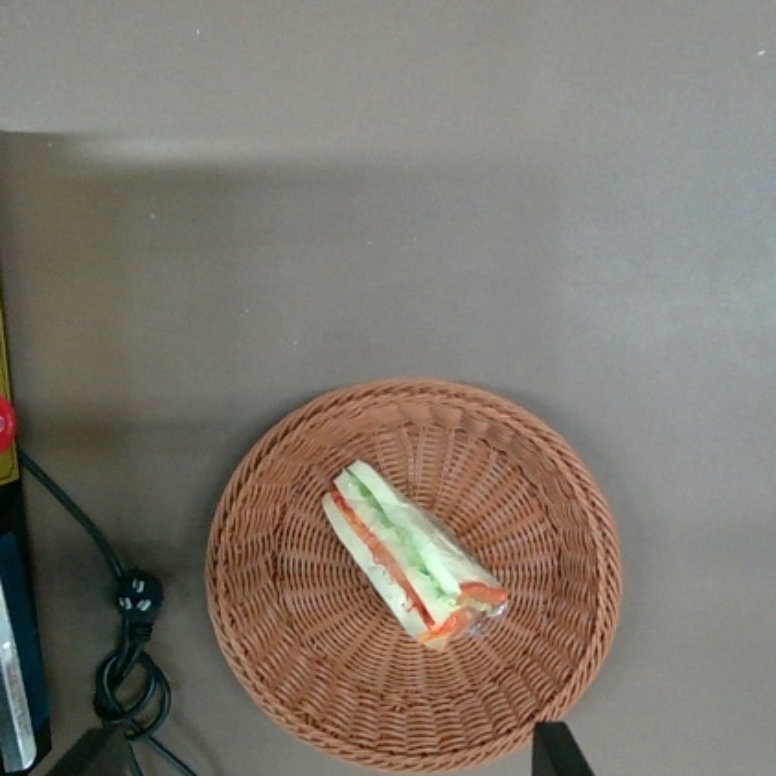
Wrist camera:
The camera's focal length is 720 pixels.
width of the basket at column 300, row 683 in cm? Round it.
29 cm or so.
Please tell me the depth of the basket at column 300, row 683 as seen from the camera. Report lengths in cm. Round it.
Roughly 54 cm.
